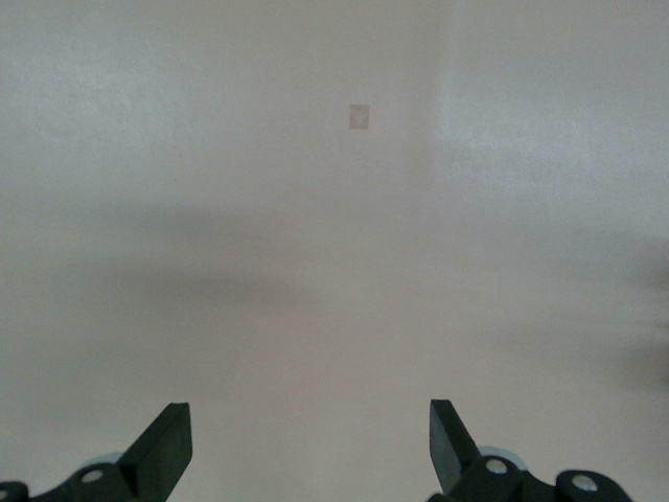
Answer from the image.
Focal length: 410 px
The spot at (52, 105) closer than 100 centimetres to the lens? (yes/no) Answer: Yes
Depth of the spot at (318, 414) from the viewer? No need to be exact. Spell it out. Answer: Fifty-nine centimetres
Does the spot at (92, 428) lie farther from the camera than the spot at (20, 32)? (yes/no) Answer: Yes
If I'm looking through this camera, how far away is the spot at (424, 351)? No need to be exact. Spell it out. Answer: Fifty-six centimetres
